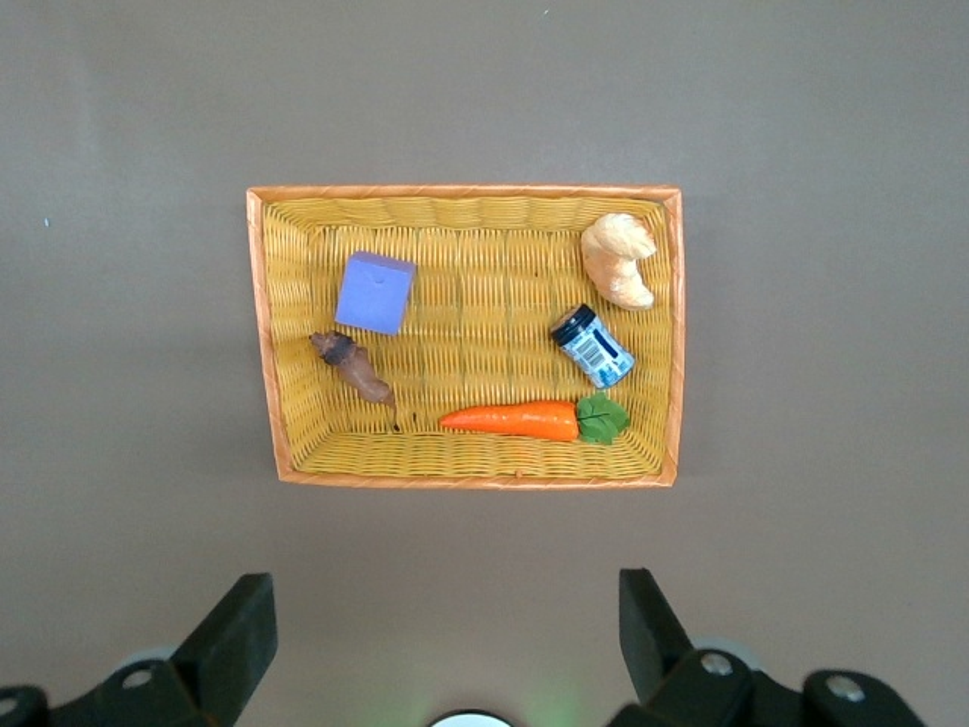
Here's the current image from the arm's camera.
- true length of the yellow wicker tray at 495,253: 15.6 in
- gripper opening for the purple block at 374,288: 2.3 in
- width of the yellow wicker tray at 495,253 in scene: 11.1 in
